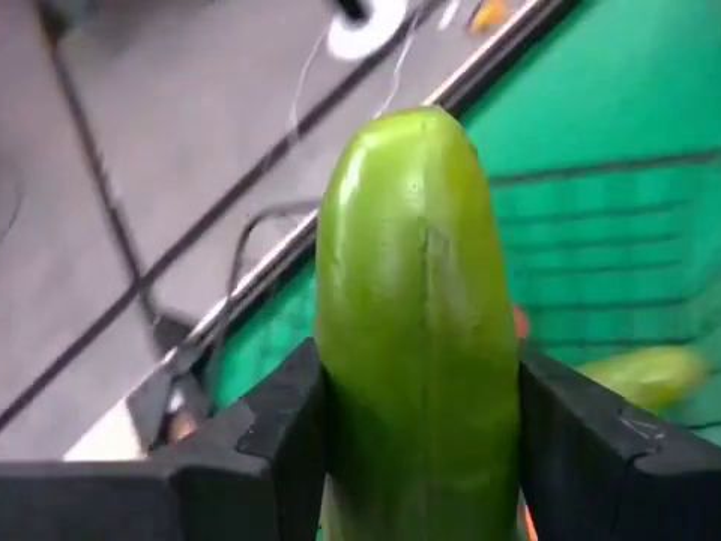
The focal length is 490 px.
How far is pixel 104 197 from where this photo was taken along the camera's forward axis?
2.27 m

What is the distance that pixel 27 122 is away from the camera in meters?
2.94

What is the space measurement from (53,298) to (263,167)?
1.17 metres

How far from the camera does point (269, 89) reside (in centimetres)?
198.4

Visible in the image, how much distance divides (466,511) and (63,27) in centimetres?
397.4

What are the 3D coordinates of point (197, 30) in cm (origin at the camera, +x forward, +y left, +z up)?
(242.0, 80.3, 118.2)

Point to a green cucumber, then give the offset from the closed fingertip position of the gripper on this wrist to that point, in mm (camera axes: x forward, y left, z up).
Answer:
(418, 314), offset (-31, 4, 13)

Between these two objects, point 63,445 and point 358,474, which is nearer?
point 358,474

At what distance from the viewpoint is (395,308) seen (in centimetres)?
7.9

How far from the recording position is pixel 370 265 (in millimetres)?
82

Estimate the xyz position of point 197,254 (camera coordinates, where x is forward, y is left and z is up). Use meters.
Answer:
(1.830, 0.607, 0.058)

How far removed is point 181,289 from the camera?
5.925 ft

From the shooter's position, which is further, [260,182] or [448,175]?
[260,182]

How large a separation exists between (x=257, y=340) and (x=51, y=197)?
2.56 metres

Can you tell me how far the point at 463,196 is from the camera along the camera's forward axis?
8.2 cm

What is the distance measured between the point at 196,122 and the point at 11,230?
124.8 cm

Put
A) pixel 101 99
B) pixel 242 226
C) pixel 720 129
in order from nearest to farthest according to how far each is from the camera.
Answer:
pixel 720 129, pixel 242 226, pixel 101 99

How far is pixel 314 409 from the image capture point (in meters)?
0.08
